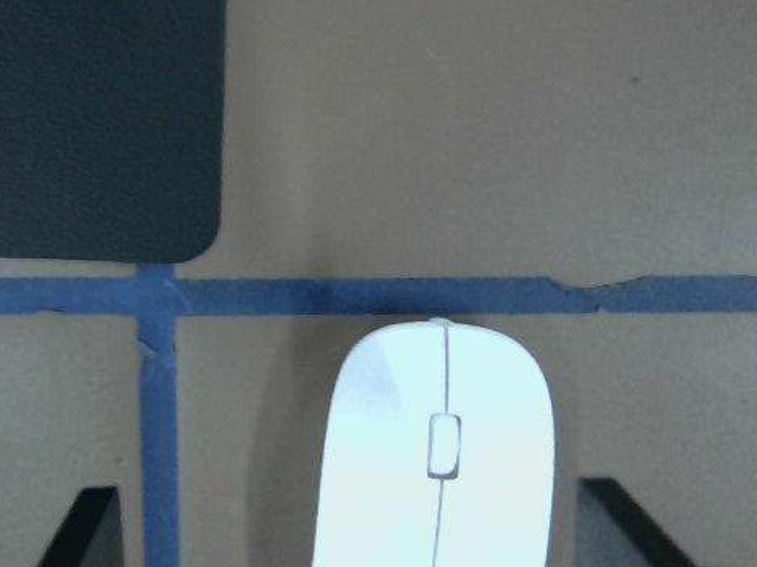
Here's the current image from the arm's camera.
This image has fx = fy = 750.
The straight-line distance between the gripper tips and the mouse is 0.033 metres.
